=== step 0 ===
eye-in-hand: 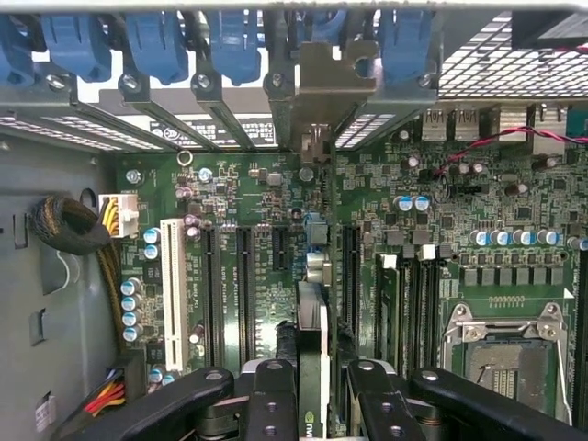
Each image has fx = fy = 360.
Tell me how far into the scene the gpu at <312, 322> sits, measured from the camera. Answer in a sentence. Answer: The estimated depth of the gpu at <312, 322> from the camera is 13.5 centimetres.
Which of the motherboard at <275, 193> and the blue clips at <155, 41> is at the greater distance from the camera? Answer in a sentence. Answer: Out of the motherboard at <275, 193> and the blue clips at <155, 41>, the one further from the camera is the motherboard.
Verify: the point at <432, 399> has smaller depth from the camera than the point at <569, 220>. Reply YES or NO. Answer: YES
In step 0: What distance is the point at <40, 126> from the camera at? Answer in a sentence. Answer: The distance from the camera to the point at <40, 126> is 12.2 centimetres.
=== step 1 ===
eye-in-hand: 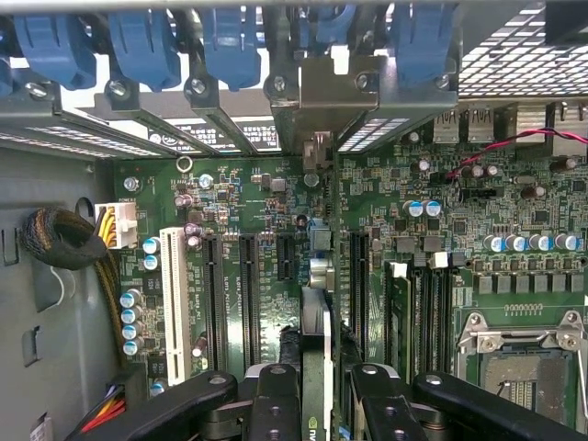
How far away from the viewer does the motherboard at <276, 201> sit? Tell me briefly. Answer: The scene depth at the motherboard at <276, 201> is 20.1 centimetres.
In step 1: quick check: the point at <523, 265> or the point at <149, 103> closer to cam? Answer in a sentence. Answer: In the depth comparison of the point at <523, 265> and the point at <149, 103>, the closer one is the point at <149, 103>.
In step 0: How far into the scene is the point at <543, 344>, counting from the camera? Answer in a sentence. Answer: Seen from the camera, the point at <543, 344> lies at a depth of 21.8 centimetres.
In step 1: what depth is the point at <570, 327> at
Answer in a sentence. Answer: The z-distance from the camera to the point at <570, 327> is 20.5 centimetres.
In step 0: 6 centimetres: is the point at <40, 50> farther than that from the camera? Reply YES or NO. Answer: YES
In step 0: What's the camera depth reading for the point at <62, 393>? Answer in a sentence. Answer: The point at <62, 393> has a depth from the camera of 17.0 centimetres.
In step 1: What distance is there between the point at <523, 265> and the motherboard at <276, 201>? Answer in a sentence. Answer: The vector from the point at <523, 265> to the motherboard at <276, 201> has a length of 14.5 centimetres.
